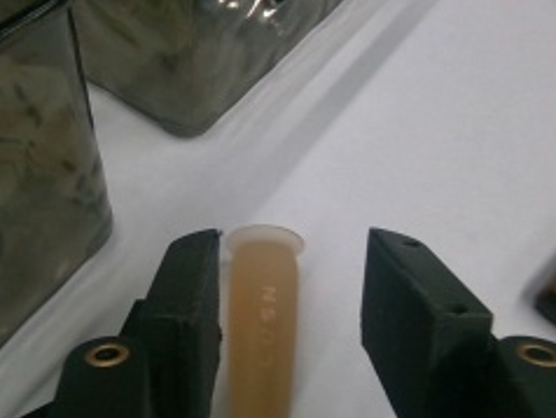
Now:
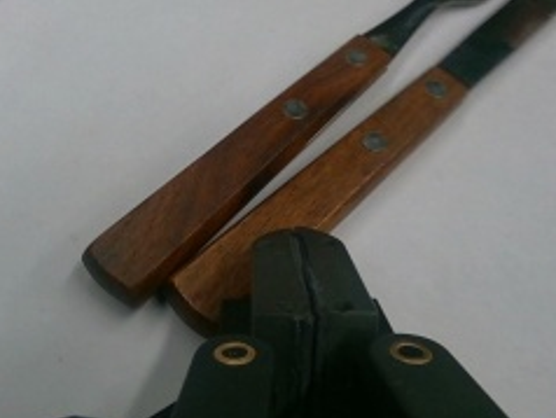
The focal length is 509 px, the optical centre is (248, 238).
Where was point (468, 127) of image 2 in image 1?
out of view
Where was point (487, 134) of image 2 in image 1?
out of view
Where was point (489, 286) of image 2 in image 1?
out of view
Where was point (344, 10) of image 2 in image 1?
out of view
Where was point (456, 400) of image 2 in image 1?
on the gripper
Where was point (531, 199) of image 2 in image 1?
out of view
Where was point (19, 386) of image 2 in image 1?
hidden
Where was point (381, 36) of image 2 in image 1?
out of view
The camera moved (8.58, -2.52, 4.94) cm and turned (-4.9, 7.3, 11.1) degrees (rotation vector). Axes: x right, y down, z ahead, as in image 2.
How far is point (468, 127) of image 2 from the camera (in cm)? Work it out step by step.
In image 1: out of view, so can't triangulate
Estimated depth ≈ 14.3 cm
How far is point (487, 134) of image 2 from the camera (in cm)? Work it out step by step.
In image 1: out of view, so can't triangulate
Estimated depth ≈ 14.3 cm
